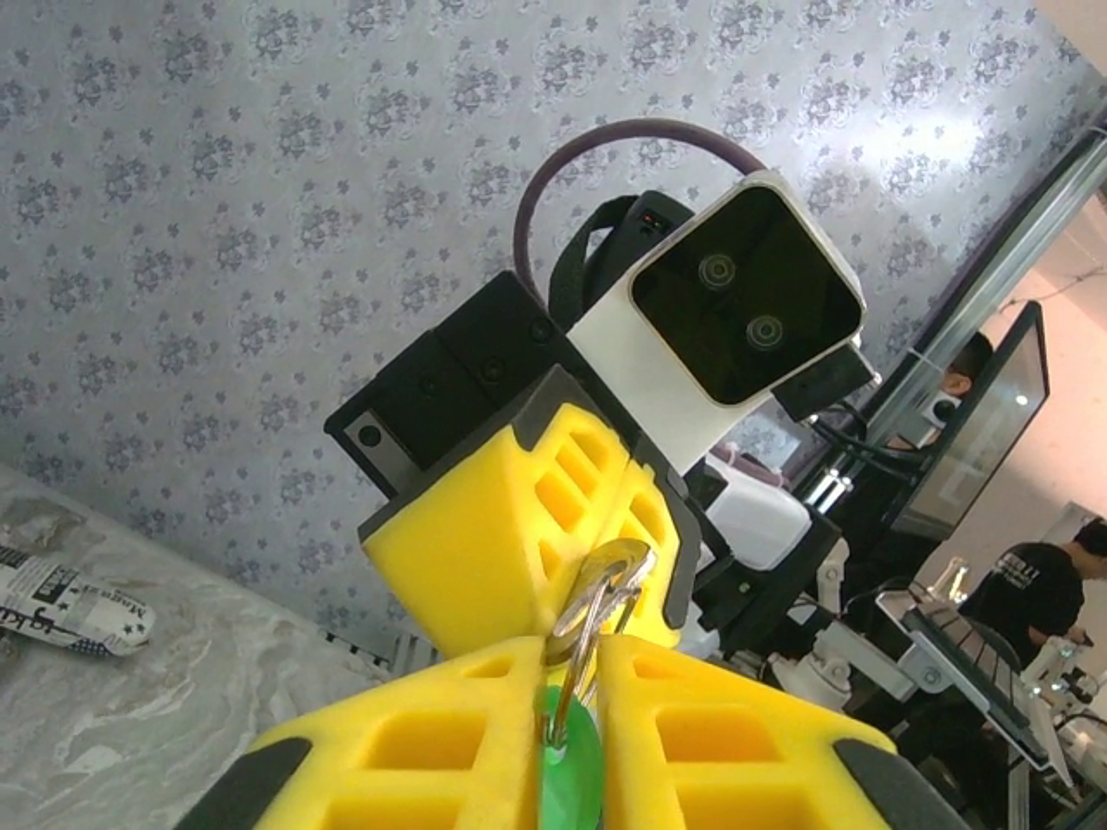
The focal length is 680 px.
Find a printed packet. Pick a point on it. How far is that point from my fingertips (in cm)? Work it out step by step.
Where the fingertips would meet: at (571, 671), depth ≈ 9.3 cm
Printed packet: at (70, 606), depth ≈ 52.2 cm
Forward = object depth − fingertip depth = 52.2 − 9.3 = 42.9 cm
Right of the fingertips ≈ -38.4 cm
Down from the fingertips ≈ 11.3 cm
Straight-line distance = √(forward² + right² + down²) = √(42.9² + (-38.4)² + 11.3²) = 58.7 cm
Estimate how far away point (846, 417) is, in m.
0.738
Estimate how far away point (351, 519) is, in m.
0.770
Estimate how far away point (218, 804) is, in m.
0.054
